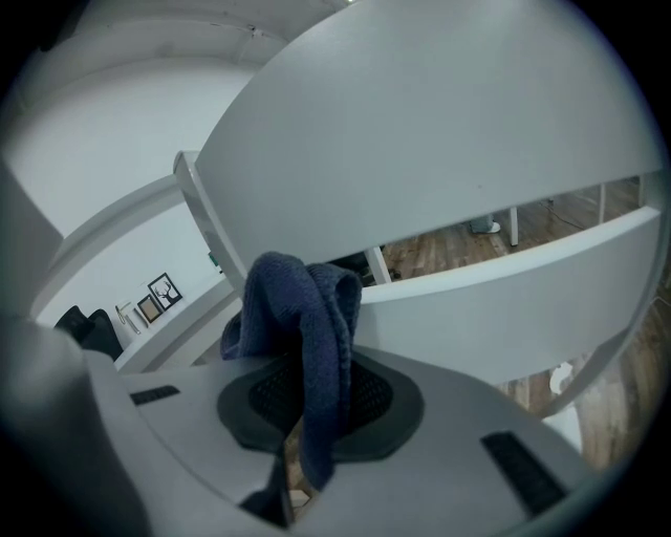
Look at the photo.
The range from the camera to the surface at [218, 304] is 8 in.
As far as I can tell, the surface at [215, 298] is 8 in from the camera.
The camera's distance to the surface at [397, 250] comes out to 64 in.
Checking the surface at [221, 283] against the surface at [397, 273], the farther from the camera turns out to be the surface at [397, 273].
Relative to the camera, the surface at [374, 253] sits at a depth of 23 in.
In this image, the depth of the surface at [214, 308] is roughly 8 in.
